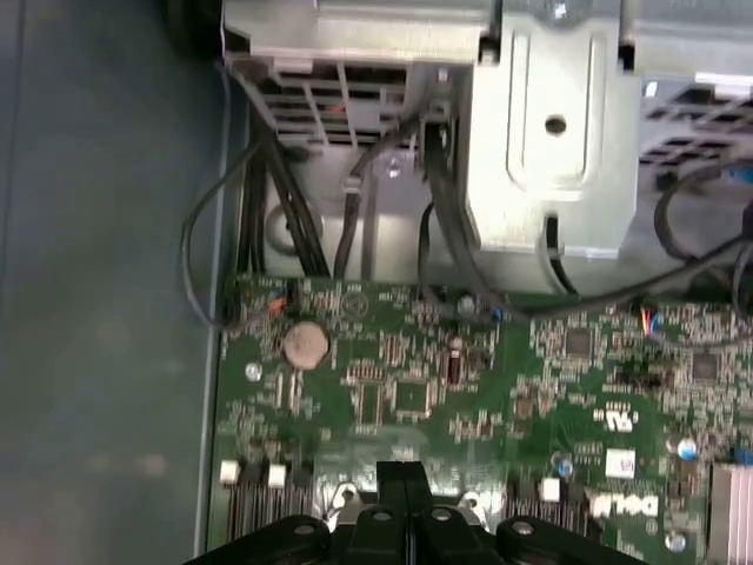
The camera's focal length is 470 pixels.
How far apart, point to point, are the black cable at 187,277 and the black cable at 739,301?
234mm
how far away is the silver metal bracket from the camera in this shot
133mm
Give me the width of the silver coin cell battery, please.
21mm
